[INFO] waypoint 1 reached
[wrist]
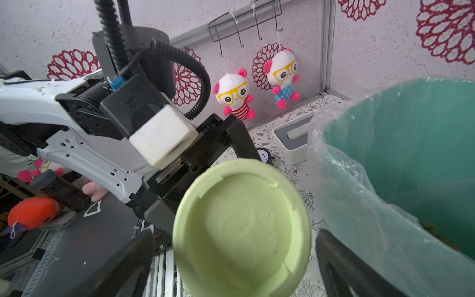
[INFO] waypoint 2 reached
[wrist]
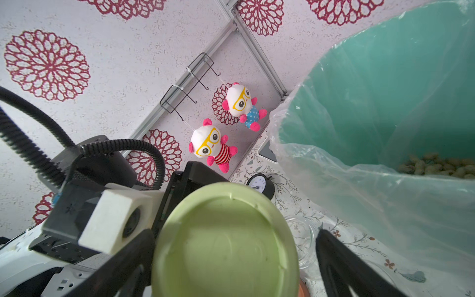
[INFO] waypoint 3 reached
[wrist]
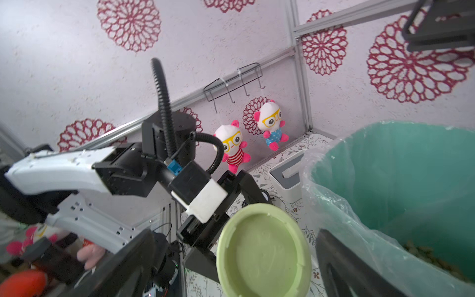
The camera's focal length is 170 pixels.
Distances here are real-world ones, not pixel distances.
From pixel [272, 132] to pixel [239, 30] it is 398 millimeters.
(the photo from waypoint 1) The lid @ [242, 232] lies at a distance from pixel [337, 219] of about 159 millimeters.
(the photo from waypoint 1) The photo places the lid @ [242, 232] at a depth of 91 millimeters.
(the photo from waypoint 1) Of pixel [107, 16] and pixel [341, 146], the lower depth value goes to pixel [107, 16].
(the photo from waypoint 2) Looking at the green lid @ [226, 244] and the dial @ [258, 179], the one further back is the dial.
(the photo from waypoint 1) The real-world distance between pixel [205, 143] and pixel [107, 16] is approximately 105 millimeters.
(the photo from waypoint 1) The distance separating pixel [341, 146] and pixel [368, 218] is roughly 113 millimeters.
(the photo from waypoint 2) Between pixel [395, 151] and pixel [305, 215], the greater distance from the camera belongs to pixel [305, 215].
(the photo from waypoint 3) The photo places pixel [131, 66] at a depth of 549 millimeters.
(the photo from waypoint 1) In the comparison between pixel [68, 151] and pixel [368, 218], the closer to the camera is pixel [368, 218].
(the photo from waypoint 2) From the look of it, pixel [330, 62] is 265 millimeters from the camera.
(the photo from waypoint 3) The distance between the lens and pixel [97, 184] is 250 millimeters.
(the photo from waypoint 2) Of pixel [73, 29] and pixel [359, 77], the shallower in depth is pixel [359, 77].
